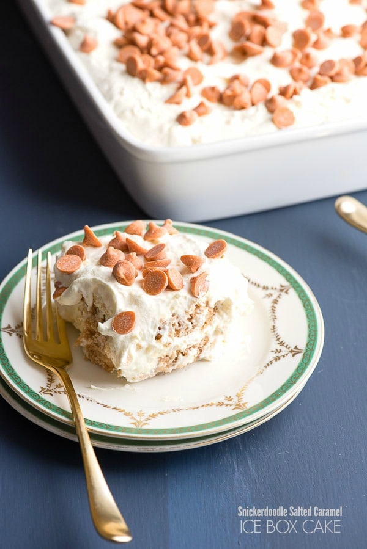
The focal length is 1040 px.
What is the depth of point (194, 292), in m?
0.50
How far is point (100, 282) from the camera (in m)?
0.51
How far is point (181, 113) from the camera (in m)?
0.63
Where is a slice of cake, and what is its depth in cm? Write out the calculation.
Position in the image: (149, 298)
Edges: (55, 287), (250, 309)
Apparent size = √((250 - 55)² + (309 - 287)²) = 196 px
Real size ≈ 9.6 cm
Distance from the camera = focal length × real size / apparent size = 1040 × 9.6 / 196 = 50.9 cm
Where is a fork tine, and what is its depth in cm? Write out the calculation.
Position in the image: (27, 298)
Edges: (27, 336), (29, 248)
Apparent size = √((29 - 27)² + (336 - 248)²) = 88 px
Real size ≈ 4.4 cm
Distance from the camera = focal length × real size / apparent size = 1040 × 4.4 / 88 = 52.0 cm
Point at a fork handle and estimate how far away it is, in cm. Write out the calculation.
Position in the image: (95, 476)
Edges: (61, 369), (116, 541)
Apparent size = √((116 - 61)² + (541 - 369)²) = 181 px
Real size ≈ 7.5 cm
Distance from the camera = focal length × real size / apparent size = 1040 × 7.5 / 181 = 43.1 cm
